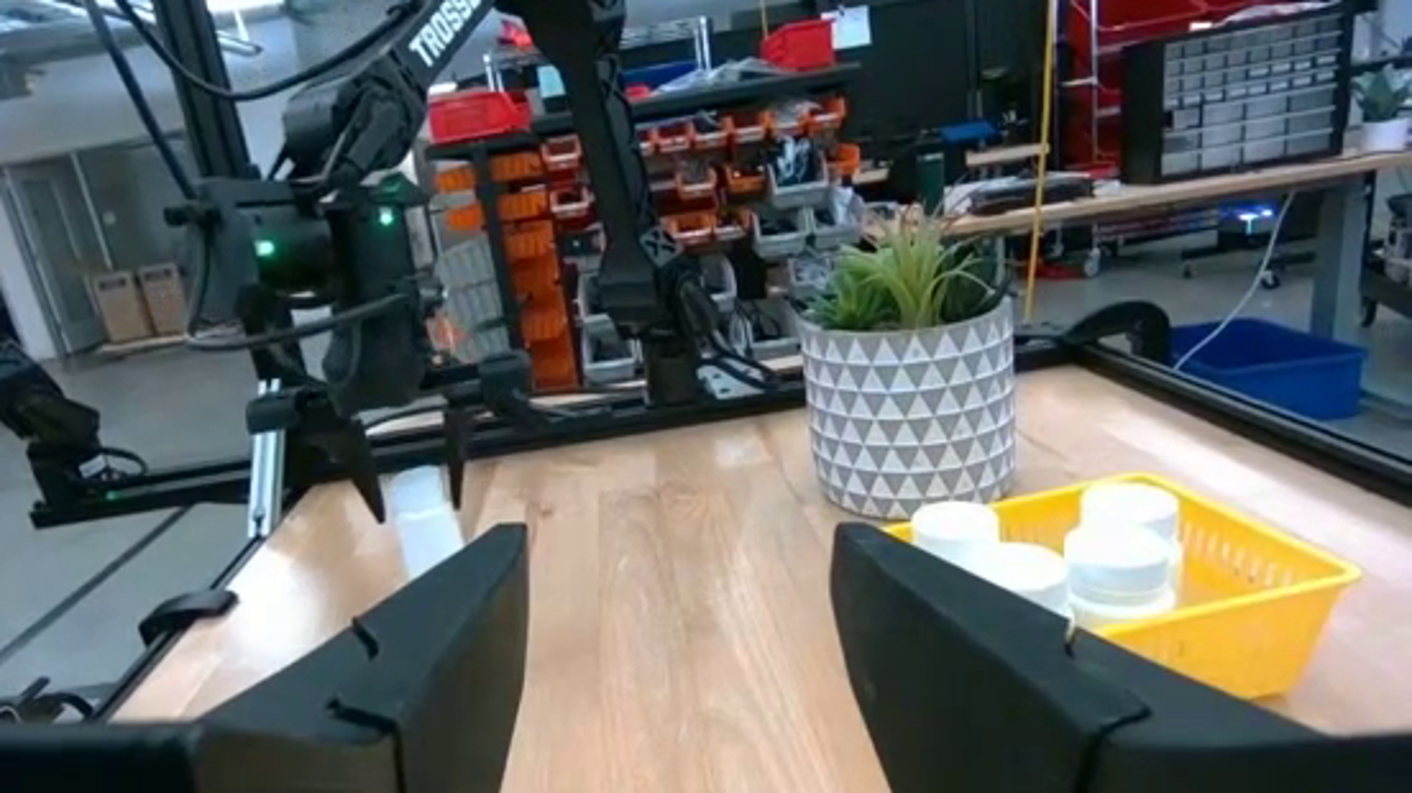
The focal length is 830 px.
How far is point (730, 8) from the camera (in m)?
4.04
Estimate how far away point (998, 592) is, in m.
0.08
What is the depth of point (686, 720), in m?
0.38
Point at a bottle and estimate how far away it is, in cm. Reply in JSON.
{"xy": [425, 523], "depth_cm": 54.3}
